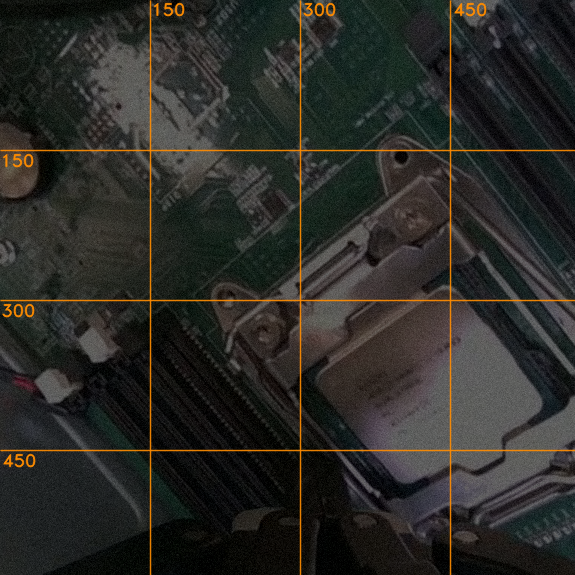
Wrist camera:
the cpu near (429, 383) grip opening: 4.3 cm.
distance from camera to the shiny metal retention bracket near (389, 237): 13.9 cm.
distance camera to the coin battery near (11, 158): 15.8 cm.
